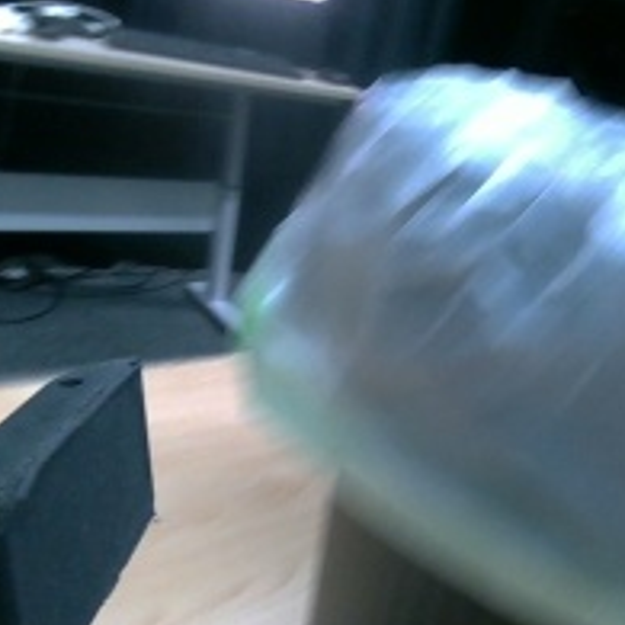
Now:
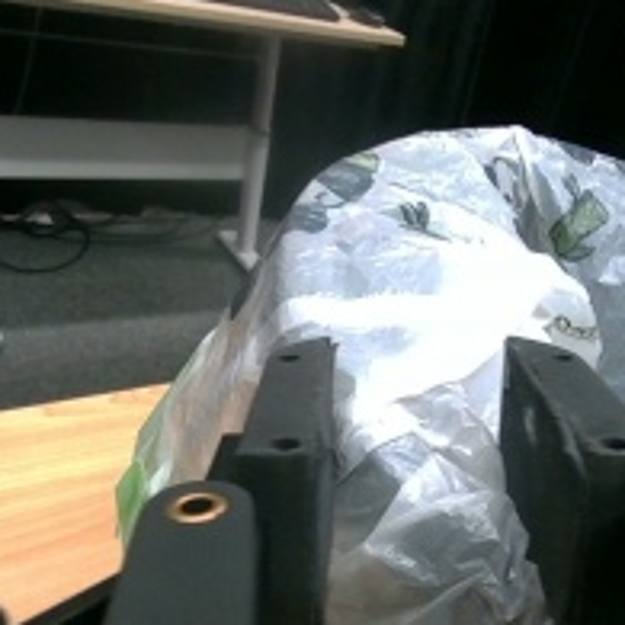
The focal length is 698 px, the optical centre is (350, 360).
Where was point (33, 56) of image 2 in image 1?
[10, 116]
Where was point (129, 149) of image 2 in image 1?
[103, 202]
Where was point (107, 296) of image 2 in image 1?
[82, 344]
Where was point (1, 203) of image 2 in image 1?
out of view
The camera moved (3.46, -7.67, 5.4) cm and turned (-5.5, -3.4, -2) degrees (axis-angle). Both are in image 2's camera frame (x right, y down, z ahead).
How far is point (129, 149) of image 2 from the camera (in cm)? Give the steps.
Match in image 1: (103, 202)
Lens distortion: small
Corrected for the turn = (103, 202) rotated by (5.5, 3.4, 2) degrees = (150, 126)
Parallax in y = 126 - 149 = -23 px
Pixels from centre = 126 - 360 = -234 px
Depth = (focal length · move down - pixels from centre · move ahead) / parallax = (698 · (-7.67) - (-234) · 5.4) / (-23) = (-5353.66 - (-1263.6)) / (-23) = -4090.06 / (-23) = 177.8 cm
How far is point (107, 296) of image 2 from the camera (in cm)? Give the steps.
Match in image 1: (82, 344)
Lens distortion: small
Corrected for the turn = (82, 344) rotated by (5.5, 3.4, 2) degrees = (129, 269)
Parallax in y = 269 - 296 = -27 px
Pixels from centre = 269 - 360 = -91 px
Depth = (focal length · move down - pixels from centre · move ahead) / parallax = (698 · (-7.67) - (-91) · 5.4) / (-27) = (-5353.66 - (-491.4)) / (-27) = -4862.26 / (-27) = 180.1 cm
